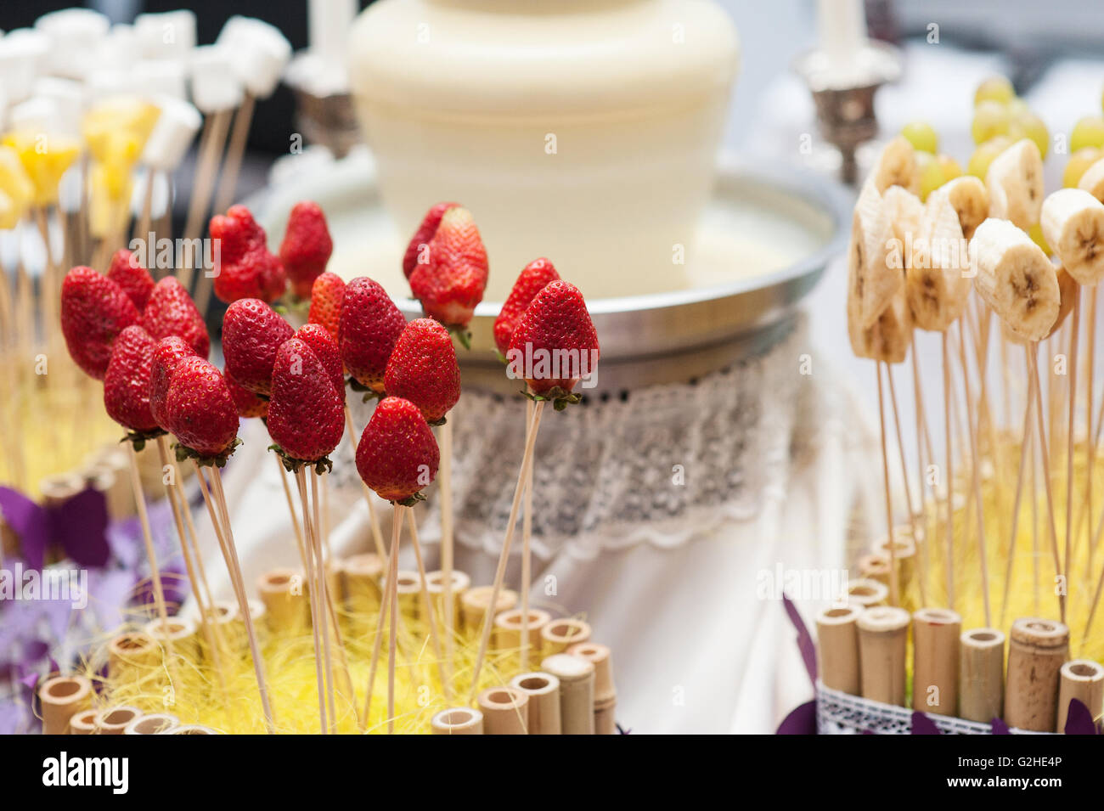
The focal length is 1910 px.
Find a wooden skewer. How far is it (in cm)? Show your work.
Location: (1071, 437)
Edges: (1067, 593), (1074, 284)
Apparent span = sqrt((1074 - 1067)^2 + (593 - 284)^2) = 309 px
Real span: about 10.8 cm
Depth = focal length * real span / apparent span = 1910 * 10.8 / 309 = 66.8 cm
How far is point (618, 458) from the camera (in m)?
0.802
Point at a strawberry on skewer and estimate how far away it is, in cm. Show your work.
Location: (551, 380)
Edges: (471, 697), (567, 284)
Apparent span = sqrt((567 - 471)^2 + (697 - 284)^2) = 424 px
Real span: about 13.5 cm
Depth = focal length * real span / apparent span = 1910 * 13.5 / 424 = 60.8 cm
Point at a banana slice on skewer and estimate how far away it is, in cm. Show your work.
Location: (871, 259)
Edges: (869, 328), (872, 184)
Apparent span = sqrt((872 - 869)^2 + (328 - 184)^2) = 144 px
Real span: about 4.8 cm
Depth = focal length * real span / apparent span = 1910 * 4.8 / 144 = 63.7 cm
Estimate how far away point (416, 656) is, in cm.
73.5
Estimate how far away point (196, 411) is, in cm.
58.1
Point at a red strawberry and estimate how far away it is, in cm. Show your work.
Location: (304, 405)
Edges: (293, 338), (313, 461)
Apparent span = sqrt((313 - 293)^2 + (461 - 338)^2) = 125 px
Real span: about 3.8 cm
Depth = focal length * real span / apparent span = 1910 * 3.8 / 125 = 58.1 cm
